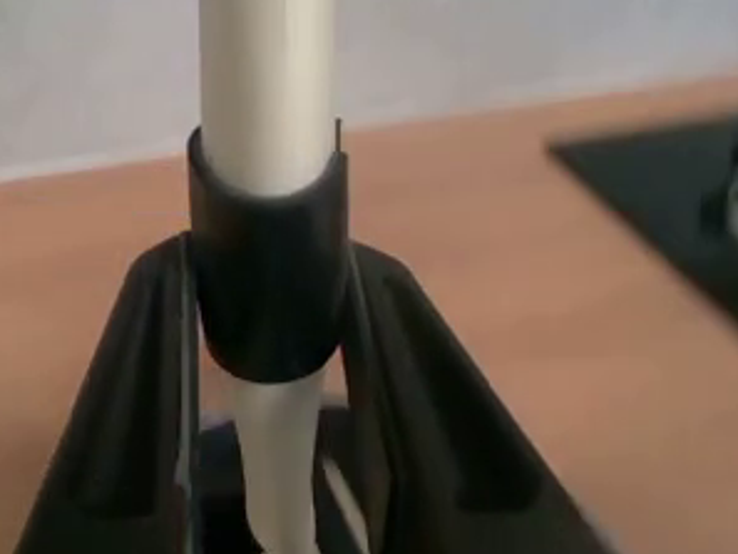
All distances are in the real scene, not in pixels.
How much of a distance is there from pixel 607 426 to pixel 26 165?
0.444 meters

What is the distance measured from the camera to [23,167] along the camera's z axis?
1.929 ft

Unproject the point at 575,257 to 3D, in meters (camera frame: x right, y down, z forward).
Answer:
(0.139, -0.013, 0.603)

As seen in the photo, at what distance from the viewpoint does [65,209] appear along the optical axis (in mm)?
553

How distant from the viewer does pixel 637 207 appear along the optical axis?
2.079 ft

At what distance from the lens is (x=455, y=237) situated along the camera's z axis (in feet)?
2.023

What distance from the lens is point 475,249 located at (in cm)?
61.0

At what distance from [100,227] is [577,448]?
1.100 feet

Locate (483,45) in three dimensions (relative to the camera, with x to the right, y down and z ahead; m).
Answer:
(0.094, -0.199, 0.740)

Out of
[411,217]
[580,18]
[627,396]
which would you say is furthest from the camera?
[580,18]

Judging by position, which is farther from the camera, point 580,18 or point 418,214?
point 580,18

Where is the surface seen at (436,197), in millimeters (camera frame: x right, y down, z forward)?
(48, -61, 653)

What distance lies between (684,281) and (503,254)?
0.390 ft

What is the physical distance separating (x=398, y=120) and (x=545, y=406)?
33.2 cm

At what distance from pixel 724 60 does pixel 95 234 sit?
2.033 ft

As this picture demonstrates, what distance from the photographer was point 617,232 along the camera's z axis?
2.023 ft

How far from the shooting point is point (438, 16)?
0.693 m

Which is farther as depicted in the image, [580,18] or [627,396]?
[580,18]

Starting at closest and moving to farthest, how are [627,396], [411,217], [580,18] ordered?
[627,396] < [411,217] < [580,18]

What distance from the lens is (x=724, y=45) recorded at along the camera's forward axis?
0.839 metres

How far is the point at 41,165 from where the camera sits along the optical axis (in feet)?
1.957

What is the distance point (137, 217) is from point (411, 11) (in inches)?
11.09
